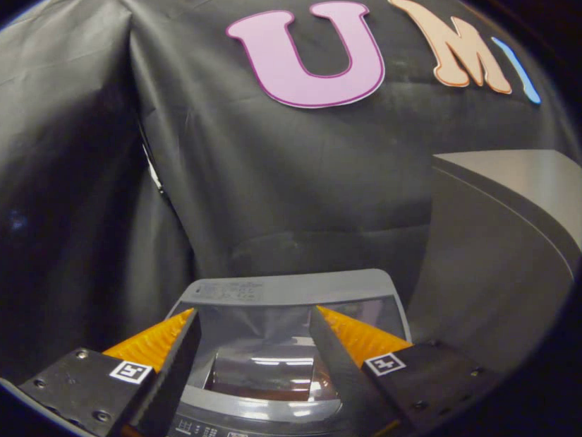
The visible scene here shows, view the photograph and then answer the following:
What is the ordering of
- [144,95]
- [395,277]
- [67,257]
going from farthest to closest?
[395,277] → [144,95] → [67,257]

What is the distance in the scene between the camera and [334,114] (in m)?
0.270

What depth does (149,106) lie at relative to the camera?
0.257 meters

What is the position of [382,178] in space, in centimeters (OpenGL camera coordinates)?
(13.0, 6.3, -30.2)

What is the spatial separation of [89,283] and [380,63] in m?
0.526

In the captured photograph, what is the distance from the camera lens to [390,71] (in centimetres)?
21.9

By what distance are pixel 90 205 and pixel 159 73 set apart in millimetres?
247

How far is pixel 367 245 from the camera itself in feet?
1.147

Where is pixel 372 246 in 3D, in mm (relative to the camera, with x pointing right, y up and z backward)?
(131, -49, -349)

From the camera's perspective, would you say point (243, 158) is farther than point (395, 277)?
No

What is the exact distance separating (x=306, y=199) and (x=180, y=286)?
27.5cm

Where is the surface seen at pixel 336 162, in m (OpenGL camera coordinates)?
(0.063, 0.086, -0.302)

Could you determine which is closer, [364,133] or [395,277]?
[364,133]

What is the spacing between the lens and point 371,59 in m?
0.214

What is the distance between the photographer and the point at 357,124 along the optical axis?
0.272m

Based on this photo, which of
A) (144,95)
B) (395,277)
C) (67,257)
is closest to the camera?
(67,257)

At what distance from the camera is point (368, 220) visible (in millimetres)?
333

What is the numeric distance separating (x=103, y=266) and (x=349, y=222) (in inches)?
14.90

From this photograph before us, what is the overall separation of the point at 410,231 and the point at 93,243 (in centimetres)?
47.8

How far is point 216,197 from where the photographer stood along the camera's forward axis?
0.334m

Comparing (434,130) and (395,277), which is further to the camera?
(395,277)

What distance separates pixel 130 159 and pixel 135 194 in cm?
6.5

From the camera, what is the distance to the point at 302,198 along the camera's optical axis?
32.9cm
